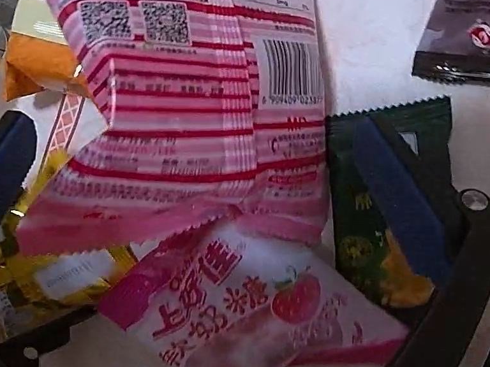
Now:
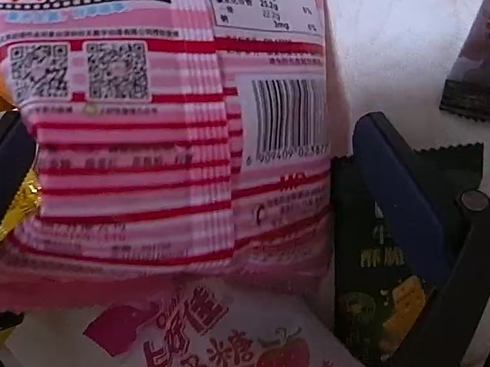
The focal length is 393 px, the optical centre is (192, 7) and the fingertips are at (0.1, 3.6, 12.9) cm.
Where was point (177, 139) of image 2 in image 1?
[212, 75]
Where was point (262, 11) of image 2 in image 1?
out of view
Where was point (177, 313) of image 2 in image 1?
[191, 272]
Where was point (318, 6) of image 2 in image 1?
out of view
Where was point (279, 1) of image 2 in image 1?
out of view
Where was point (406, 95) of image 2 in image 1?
[383, 64]
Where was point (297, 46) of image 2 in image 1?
[295, 19]
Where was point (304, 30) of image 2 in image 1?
[299, 8]
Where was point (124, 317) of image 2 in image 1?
[136, 288]
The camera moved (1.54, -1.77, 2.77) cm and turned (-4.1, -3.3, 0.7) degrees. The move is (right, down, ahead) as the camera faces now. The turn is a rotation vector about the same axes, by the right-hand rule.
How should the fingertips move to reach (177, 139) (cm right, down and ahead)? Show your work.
Same point in image 1: (212, 75)
Lens distortion: small
With the camera's turn undone = (212, 75) rotated by (4.1, 3.3, -0.7) degrees = (235, 46)
Shift in y = 46 − 139 = -93 px
Pixels from centre = 46 − 7 = 39 px
Depth = (focal length × move down − pixels from centre × move ahead) / shift = (393 × (-1.77) − 39 × 2.77) / (-93) = (-695.61 − 108.03) / (-93) = -803.64 / (-93) = 8.6 cm
Right of the camera = (x − centre x) × depth / focal length = (177 − 192) × 8.6 / 393 = -0.3 cm
Down from the camera = (y − centre y) × depth / focal length = (139 − 7) × 8.6 / 393 = 2.9 cm
From the fingertips = (right, down, depth) − fingertips = (-0.3, 2.9, 8.6) − (0.1, 3.6, 12.9) = (-0.4, -0.7, -4.3) cm
Would the fingertips close on that exact spot? maybe
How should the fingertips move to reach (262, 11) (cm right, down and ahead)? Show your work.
Same point in image 1: out of view, so can't triangulate
Estimated depth ≈ 11.1 cm
Right of the camera = (x − centre x) × depth / focal length = (262 − 192) × 11.1 / 393 = 2.0 cm
Down from the camera = (y − centre y) × depth / focal length = (11 − 7) × 11.1 / 393 = 0.1 cm
From the fingertips = (right, down, depth) − fingertips = (2.0, 0.1, 11.1) − (0.1, 3.6, 12.9) = (1.9, -3.5, -1.8) cm
Would the fingertips close on that exact spot? no
